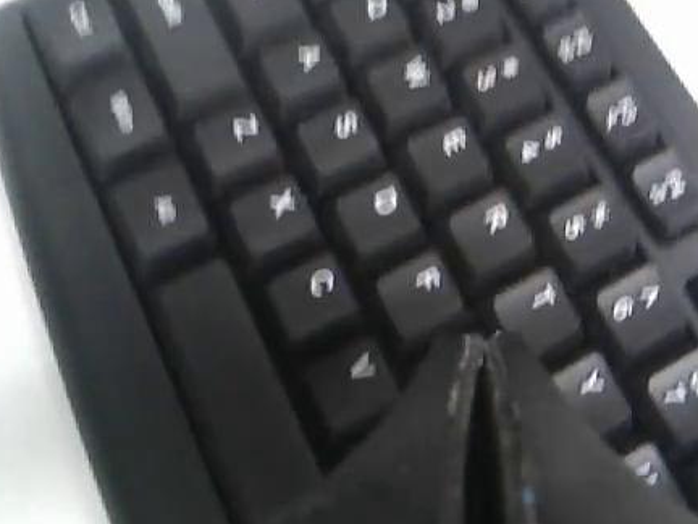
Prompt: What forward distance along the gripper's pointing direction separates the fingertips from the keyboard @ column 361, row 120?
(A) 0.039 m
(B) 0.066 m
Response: (B) 0.066 m

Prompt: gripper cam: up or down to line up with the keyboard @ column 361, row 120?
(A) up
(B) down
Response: (A) up

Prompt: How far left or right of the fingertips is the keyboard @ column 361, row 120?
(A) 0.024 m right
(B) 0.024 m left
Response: (B) 0.024 m left

